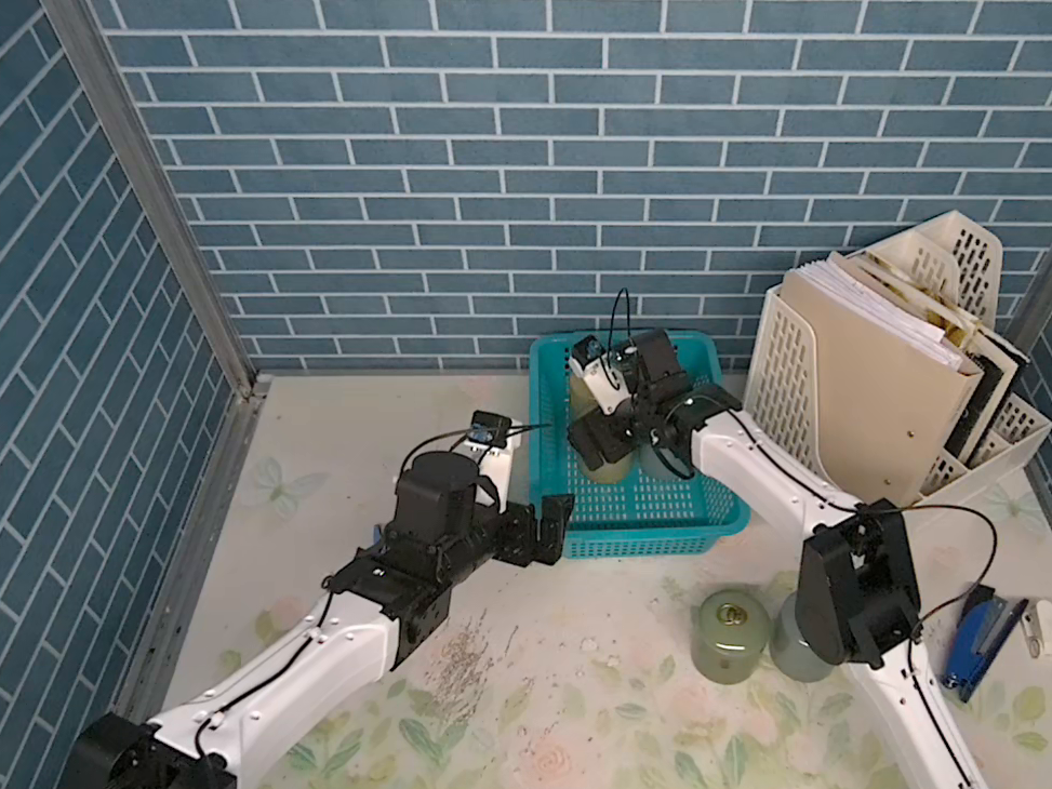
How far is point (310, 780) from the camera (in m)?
0.850
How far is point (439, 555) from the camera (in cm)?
65.1
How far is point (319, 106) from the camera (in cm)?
94.5
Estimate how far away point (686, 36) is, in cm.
88.5
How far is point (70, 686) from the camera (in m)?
0.868
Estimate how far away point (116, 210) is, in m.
0.955
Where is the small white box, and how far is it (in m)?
(1048, 637), 0.934 m
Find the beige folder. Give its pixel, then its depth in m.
(893, 410), 0.852 m
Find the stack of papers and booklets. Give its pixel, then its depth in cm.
(887, 301), 88.6 cm
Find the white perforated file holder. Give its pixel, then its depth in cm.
(956, 252), 108.1 cm
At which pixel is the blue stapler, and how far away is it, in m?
(988, 618), 0.954 m
